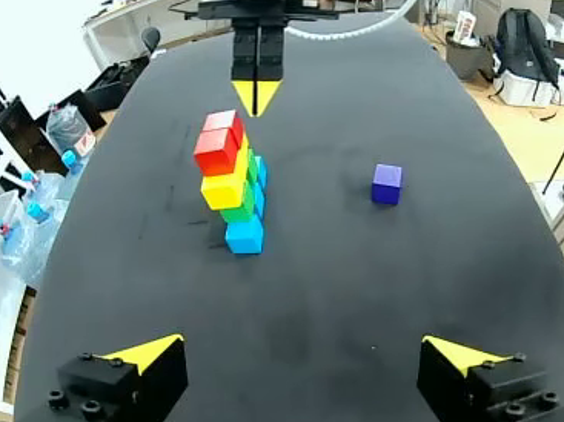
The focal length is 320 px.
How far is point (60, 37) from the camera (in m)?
1.836
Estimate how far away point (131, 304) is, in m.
0.322
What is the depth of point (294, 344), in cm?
27.7
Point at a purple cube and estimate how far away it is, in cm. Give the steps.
Pixel: (386, 186)
Edge pixels: (385, 202), (388, 164)
Span in the image = √((388 − 385)² + (202 − 164)²) = 38 px
Real span ≈ 4.2 cm
Distance from the camera = focal length × real span / span in the image = 320 × 4.2 / 38 = 35.4 cm
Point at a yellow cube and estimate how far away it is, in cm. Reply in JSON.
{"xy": [222, 192], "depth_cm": 28.5}
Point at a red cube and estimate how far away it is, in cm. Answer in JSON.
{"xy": [215, 151], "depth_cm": 26.5}
